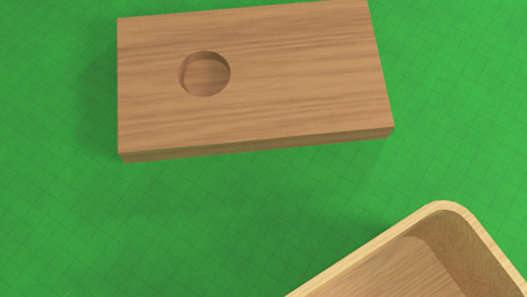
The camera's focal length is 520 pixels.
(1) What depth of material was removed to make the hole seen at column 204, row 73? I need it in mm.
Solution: 10 mm.
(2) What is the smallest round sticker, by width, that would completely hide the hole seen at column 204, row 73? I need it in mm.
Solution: 35 mm.
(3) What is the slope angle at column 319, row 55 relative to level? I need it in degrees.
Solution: 0°.
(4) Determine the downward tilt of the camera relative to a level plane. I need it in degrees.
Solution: 68°.
